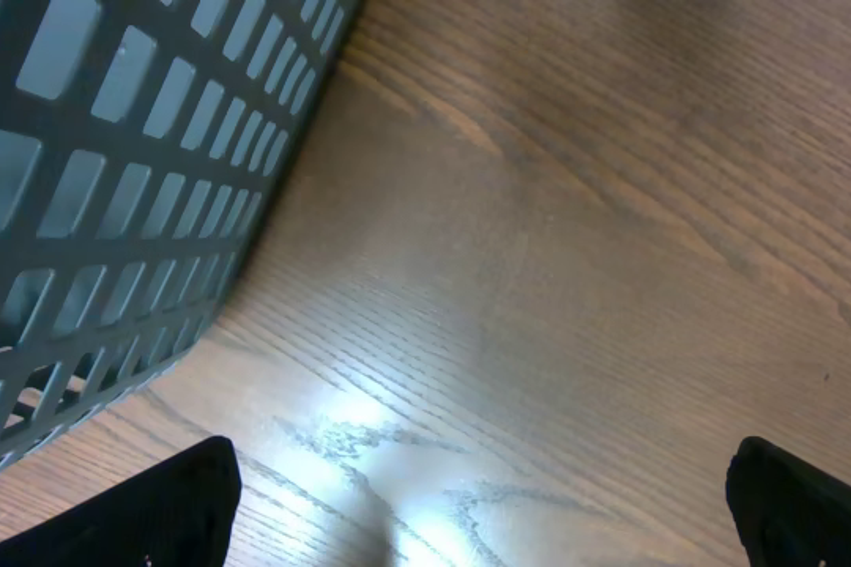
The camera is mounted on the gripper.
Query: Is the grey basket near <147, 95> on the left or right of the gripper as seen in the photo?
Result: Left
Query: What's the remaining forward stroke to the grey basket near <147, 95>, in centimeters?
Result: Roughly 8.9cm
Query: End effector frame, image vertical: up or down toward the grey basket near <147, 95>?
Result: Up
